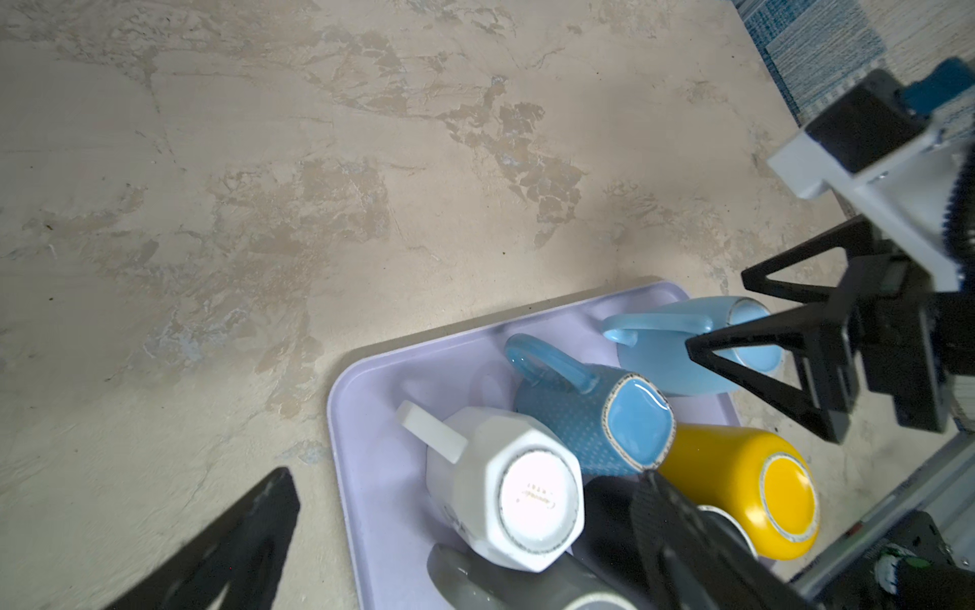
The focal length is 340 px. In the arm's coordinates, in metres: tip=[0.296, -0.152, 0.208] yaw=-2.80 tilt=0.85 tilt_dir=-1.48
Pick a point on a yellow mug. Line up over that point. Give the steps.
Yellow mug: at (736, 468)
Where the gripper would land: (407, 449)
Offset right in the picture ≈ 0.219 m
Offset up in the picture ≈ -0.011 m
Picture right, in the arm's axes = (cos(yaw), sin(yaw)) = (cos(-2.80), sin(-2.80)) = (-0.942, -0.335)
Picture up, in the arm's axes = (-sin(yaw), cos(yaw)) = (0.335, -0.942)
Move = offset right × picture right + offset up × picture up = 0.219 × (-0.942, -0.335) + (-0.011) × (0.335, -0.942) = (-0.210, -0.063) m
Target = tip + move = (0.296, -0.152) + (-0.210, -0.063) = (0.086, -0.215) m
Distance to move = √((-0.210)² + (-0.063)²) = 0.219 m
Lined up before the move (within 0.02 m)? 0.219 ≥ 0.02, so no
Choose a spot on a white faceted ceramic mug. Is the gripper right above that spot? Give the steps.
White faceted ceramic mug: at (502, 473)
Where the gripper would land: (407, 449)
Offset right in the picture ≈ 0.037 m
Offset up in the picture ≈ -0.006 m
Picture right, in the arm's axes = (cos(yaw), sin(yaw)) = (cos(-2.80), sin(-2.80)) = (-0.942, -0.335)
Picture up, in the arm's axes = (-sin(yaw), cos(yaw)) = (0.335, -0.942)
Move = offset right × picture right + offset up × picture up = 0.037 × (-0.942, -0.335) + (-0.006) × (0.335, -0.942) = (-0.037, -0.007) m
Target = tip + move = (0.296, -0.152) + (-0.037, -0.007) = (0.259, -0.159) m
Distance to move = √((-0.037)² + (-0.007)²) = 0.038 m
Lined up (within 0.02 m)? 0.038 ≥ 0.02, so no
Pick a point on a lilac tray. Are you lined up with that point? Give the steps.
Lilac tray: at (455, 371)
Where the gripper would land: (407, 449)
Offset right in the picture ≈ 0.036 m
Offset up in the picture ≈ 0.056 m
Picture right, in the arm's axes = (cos(yaw), sin(yaw)) = (cos(-2.80), sin(-2.80)) = (-0.942, -0.335)
Picture up, in the arm's axes = (-sin(yaw), cos(yaw)) = (0.335, -0.942)
Move = offset right × picture right + offset up × picture up = 0.036 × (-0.942, -0.335) + 0.056 × (0.335, -0.942) = (-0.015, -0.065) m
Target = tip + move = (0.296, -0.152) + (-0.015, -0.065) = (0.281, -0.217) m
Distance to move = √((-0.015)² + (-0.065)²) = 0.067 m
Lined up (within 0.02 m)? 0.067 ≥ 0.02, so no
